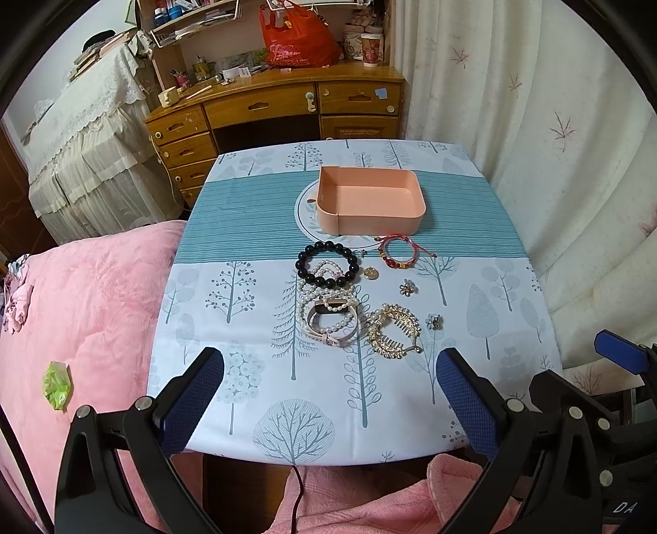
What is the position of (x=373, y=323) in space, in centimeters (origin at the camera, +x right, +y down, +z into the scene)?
(6.1, 5.9, 33.0)

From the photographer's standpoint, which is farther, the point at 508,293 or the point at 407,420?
the point at 508,293

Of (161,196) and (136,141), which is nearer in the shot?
(136,141)

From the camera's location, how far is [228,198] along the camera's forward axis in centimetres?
47.9

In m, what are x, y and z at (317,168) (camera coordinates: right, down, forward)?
(-0.021, -0.236, 0.507)

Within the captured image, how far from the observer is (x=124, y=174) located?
0.922 metres

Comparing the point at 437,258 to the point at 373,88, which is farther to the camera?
the point at 373,88

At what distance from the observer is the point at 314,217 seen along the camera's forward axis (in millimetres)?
434

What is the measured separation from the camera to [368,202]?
0.442 metres

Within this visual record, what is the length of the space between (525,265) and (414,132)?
690mm

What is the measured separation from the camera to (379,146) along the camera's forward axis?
54.7 cm

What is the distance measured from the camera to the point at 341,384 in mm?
293

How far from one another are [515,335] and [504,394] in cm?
9.3

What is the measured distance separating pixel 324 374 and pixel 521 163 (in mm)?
506

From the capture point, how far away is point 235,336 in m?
0.332

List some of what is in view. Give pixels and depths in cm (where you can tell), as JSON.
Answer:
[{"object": "red string bracelet", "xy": [400, 251]}, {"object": "gold pendant", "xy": [371, 272], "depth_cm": 36.6}, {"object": "pink watch", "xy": [328, 314], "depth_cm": 34.2}, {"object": "pink blanket", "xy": [82, 308]}, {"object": "gold hair comb", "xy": [394, 331], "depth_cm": 32.3}, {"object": "tree-print cloth", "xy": [246, 296], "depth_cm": 36.2}]

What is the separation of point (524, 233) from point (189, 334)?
2.026 ft

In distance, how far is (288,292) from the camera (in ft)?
1.186
